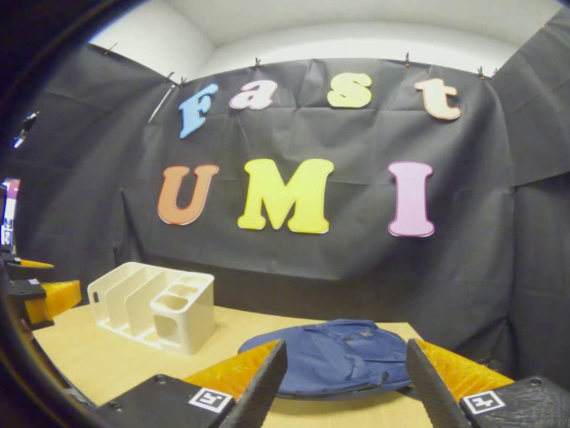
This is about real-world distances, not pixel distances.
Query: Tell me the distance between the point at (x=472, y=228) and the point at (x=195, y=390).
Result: approx. 0.910 meters
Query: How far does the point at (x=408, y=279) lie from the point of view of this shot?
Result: approx. 0.725 meters
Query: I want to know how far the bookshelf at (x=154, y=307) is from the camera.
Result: approx. 0.477 meters
